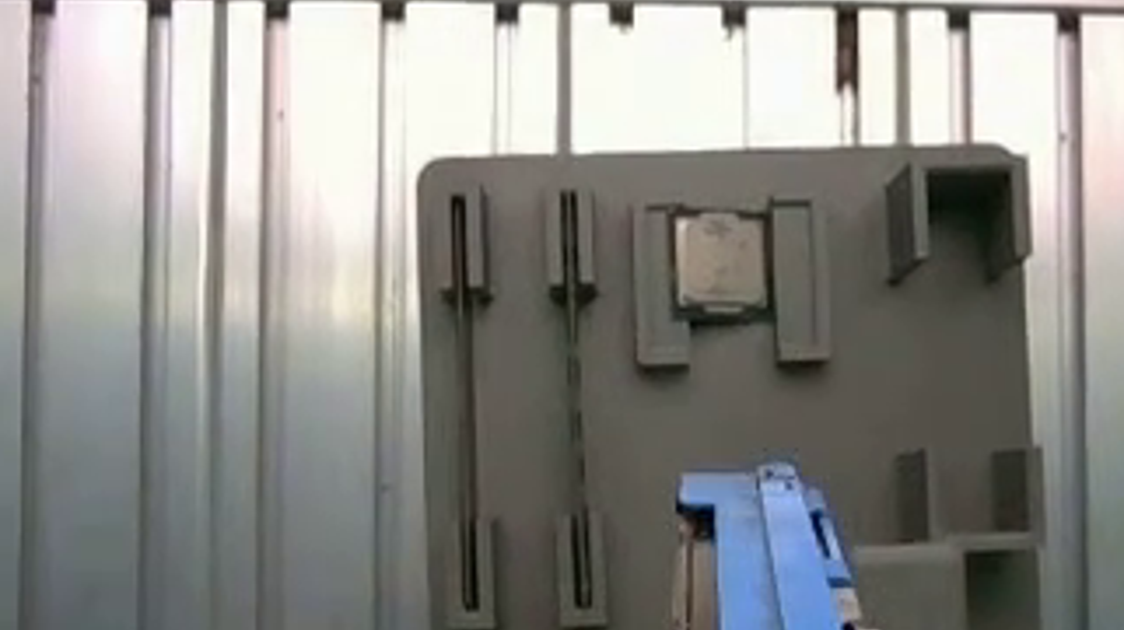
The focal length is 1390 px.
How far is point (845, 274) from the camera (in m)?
0.47
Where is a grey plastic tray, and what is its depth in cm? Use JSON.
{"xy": [646, 323], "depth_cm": 46.0}
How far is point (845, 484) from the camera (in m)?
0.47
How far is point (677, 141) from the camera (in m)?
0.48
